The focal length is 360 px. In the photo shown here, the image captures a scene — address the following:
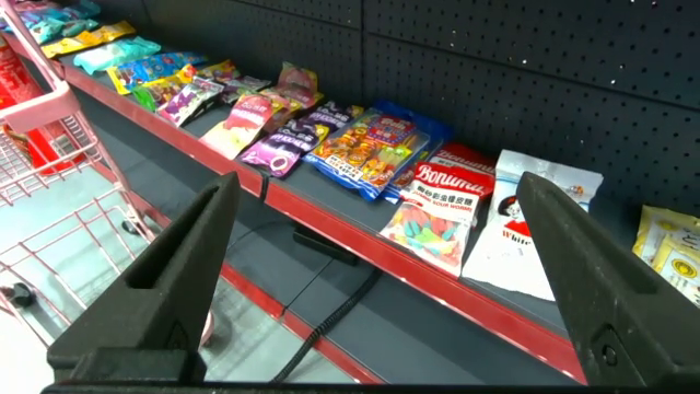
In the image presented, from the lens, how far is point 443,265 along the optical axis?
0.502m

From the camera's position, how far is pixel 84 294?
3.643ft

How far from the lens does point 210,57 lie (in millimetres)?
1059

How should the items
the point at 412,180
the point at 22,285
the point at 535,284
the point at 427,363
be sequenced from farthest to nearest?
1. the point at 22,285
2. the point at 427,363
3. the point at 412,180
4. the point at 535,284

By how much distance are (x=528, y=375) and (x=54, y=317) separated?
1.258 meters

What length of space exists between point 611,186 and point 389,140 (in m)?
0.374

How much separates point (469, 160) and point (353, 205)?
0.226 meters

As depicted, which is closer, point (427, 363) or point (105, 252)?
point (427, 363)

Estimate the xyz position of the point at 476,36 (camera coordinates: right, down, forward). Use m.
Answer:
(0.200, -0.260, 0.578)

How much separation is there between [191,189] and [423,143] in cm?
86.7

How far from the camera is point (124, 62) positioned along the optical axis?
1.020 m

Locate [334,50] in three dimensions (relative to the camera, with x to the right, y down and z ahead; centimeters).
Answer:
(-3.7, -31.5, 76.8)

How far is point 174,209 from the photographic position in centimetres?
115.6

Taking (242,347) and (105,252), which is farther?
(105,252)

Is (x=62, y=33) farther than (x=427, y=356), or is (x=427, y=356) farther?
(x=62, y=33)

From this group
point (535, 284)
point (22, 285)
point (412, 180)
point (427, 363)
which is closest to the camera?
point (535, 284)

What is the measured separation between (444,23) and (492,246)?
1.216ft

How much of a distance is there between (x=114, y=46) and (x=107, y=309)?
1.237m

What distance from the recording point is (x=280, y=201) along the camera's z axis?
64.4 centimetres

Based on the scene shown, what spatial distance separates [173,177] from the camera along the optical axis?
1.258 m

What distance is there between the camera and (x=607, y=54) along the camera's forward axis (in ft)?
1.617

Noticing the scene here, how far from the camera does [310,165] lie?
662 mm

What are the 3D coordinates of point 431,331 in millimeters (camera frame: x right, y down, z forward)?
(193, 320, 870)
